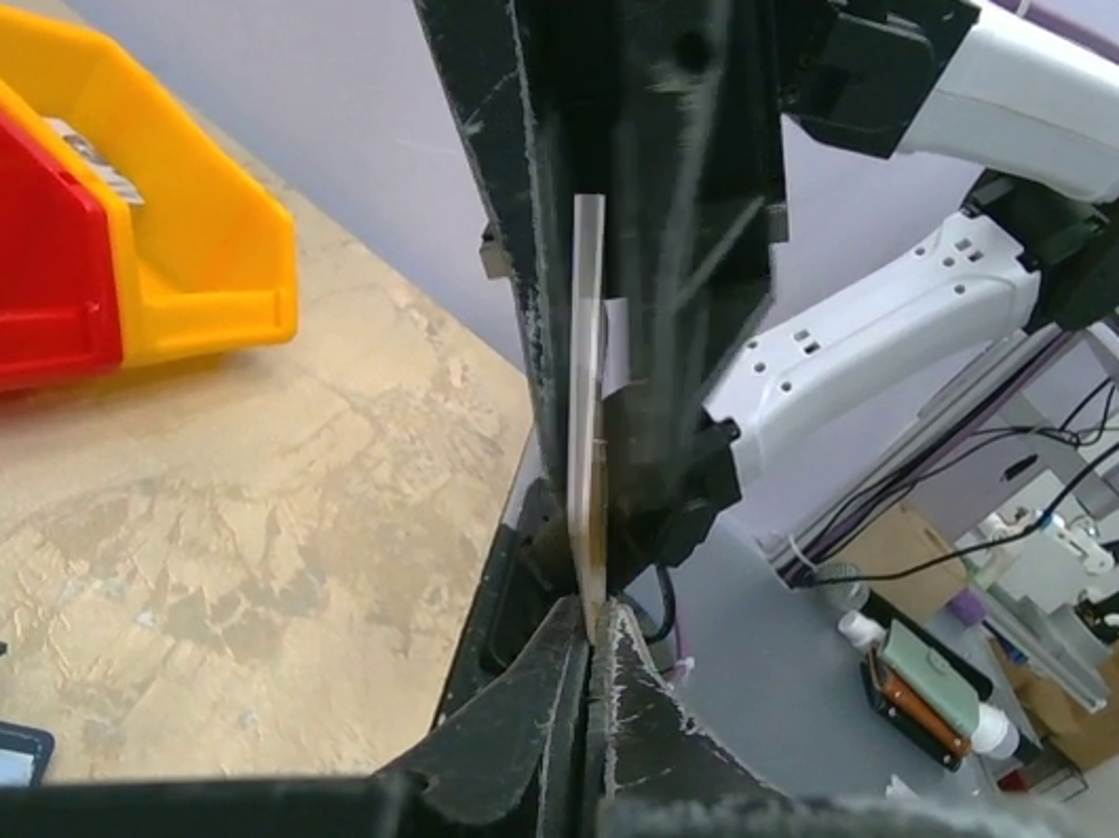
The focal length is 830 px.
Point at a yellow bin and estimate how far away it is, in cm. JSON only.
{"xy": [205, 248], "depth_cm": 44.9}
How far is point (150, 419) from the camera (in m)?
0.382
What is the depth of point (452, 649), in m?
0.420
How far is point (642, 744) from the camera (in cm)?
8.5
